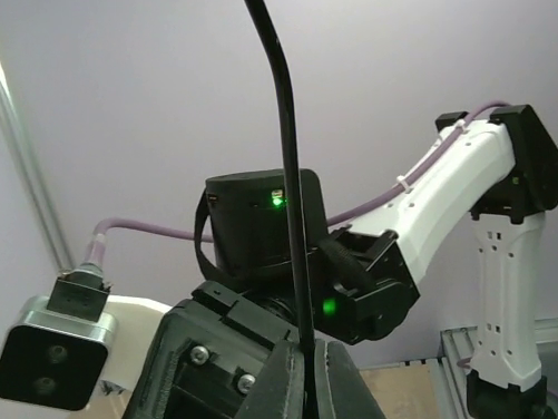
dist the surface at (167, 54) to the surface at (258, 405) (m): 0.79
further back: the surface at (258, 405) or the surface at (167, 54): surface at (167, 54)
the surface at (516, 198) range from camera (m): 0.42
